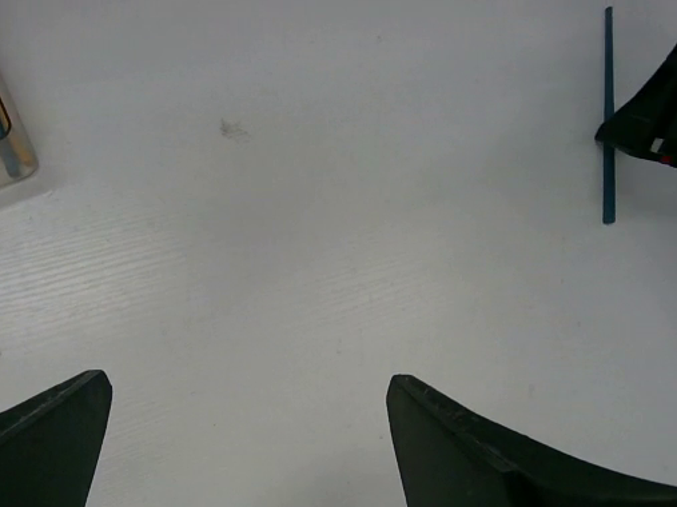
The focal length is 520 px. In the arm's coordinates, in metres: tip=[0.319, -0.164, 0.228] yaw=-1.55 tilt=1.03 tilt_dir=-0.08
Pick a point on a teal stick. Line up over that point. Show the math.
Teal stick: pixel (608, 114)
Going straight down, the gripper lands at: (206, 390)
Gap right in the image ≈ 0.319 m
Gap up in the image ≈ 0.225 m
Image right, in the arm's axes = (cos(yaw), sin(yaw)) = (cos(-1.55), sin(-1.55)) = (0.021, -1.000)
Image up, in the arm's axes = (-sin(yaw), cos(yaw)) = (1.000, 0.021)
Move = gap right × image right + gap up × image up = 0.319 × (0.021, -1.000) + 0.225 × (1.000, 0.021) = (0.232, -0.314) m
Target = tip + move = (0.319, -0.164) + (0.232, -0.314) = (0.551, -0.478) m
Length of the move = √(0.232² + (-0.314)²) = 0.390 m
Lined up already (within 0.02 m)? 0.390 ≥ 0.02, so no
